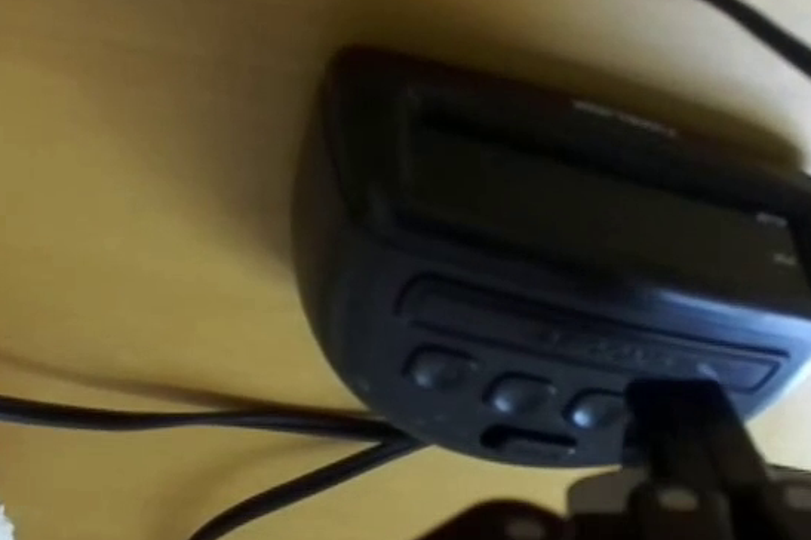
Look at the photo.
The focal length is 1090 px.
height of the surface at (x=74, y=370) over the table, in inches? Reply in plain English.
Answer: It's 0.0 in up.
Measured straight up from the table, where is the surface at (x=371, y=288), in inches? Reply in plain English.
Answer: Its height is 1.5 in.
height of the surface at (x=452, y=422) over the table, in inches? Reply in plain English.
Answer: Its height is 1.5 in.
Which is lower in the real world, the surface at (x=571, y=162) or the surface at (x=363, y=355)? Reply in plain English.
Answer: It's the surface at (x=571, y=162).
